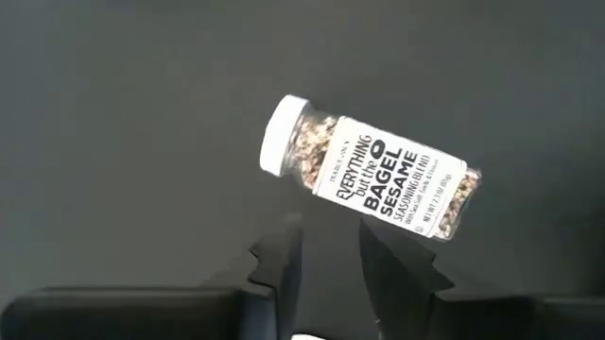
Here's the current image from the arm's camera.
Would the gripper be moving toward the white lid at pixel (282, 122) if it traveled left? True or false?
true

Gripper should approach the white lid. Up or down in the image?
up

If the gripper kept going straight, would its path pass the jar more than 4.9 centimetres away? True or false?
false

